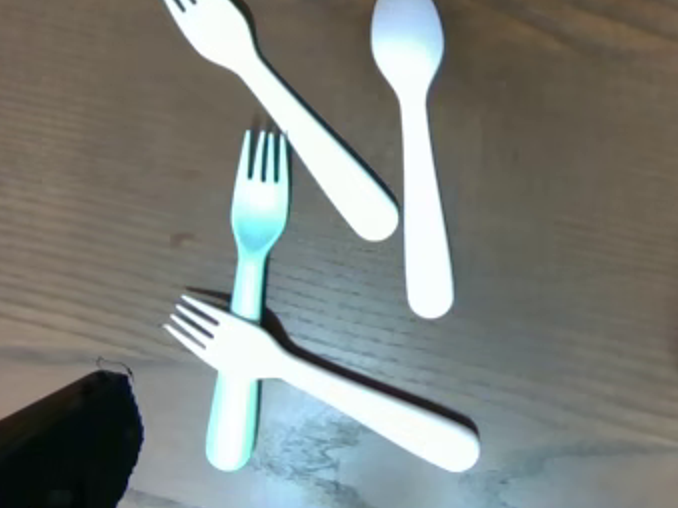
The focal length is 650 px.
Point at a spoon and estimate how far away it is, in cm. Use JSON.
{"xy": [407, 17], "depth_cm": 30.5}
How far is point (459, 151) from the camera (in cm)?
31.3
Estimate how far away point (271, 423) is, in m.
0.31
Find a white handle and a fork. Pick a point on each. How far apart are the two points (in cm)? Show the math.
White handle: at (357, 195), depth ≈ 30.7 cm
Fork: at (229, 341), depth ≈ 30.1 cm
Gap in the image plane ≈ 9.0 cm
Depth gap = 30.7 - 30.1 = 0.6 cm
Distance = √(gap in the image plane² + depth gap²) = √(9.0² + 0.6²) = 9.0 cm
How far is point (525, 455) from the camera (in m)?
0.32
